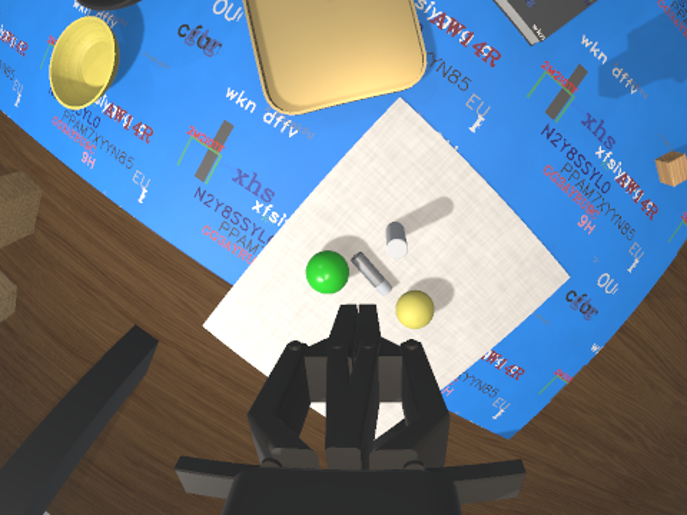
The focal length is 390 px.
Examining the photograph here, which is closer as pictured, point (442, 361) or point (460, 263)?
point (460, 263)

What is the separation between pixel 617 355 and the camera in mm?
1445

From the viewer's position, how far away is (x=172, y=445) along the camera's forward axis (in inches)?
73.67

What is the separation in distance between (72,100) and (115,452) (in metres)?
2.443

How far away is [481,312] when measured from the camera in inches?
16.04

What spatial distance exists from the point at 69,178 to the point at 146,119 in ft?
4.690

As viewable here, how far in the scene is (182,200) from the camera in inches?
15.63

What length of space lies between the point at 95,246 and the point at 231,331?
1426 millimetres

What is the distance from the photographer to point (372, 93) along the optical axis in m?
0.331

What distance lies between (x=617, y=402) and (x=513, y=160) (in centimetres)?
187.8

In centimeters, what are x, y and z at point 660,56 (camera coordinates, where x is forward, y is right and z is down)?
(28.8, 33.9, -22.2)

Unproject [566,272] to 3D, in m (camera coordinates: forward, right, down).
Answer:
(0.382, 0.243, 0.017)

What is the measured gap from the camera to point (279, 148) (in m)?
0.369

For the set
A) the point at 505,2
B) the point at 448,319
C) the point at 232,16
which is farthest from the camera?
the point at 448,319

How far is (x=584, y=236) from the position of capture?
368mm

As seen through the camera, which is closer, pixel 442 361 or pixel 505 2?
pixel 505 2

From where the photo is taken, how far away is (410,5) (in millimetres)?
306
